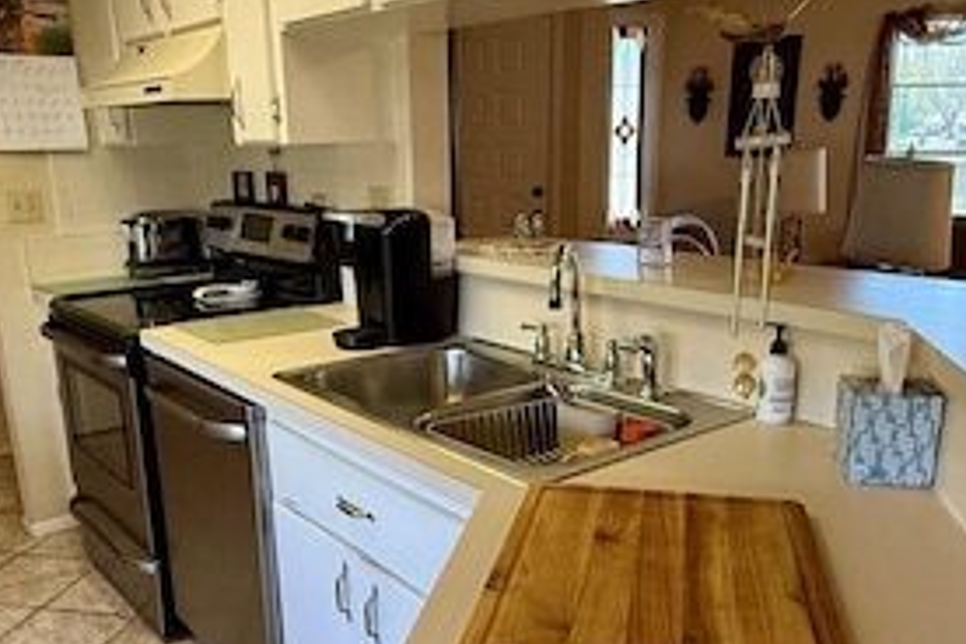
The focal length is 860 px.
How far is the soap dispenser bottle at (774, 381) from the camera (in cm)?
151.2
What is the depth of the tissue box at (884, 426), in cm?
124.8
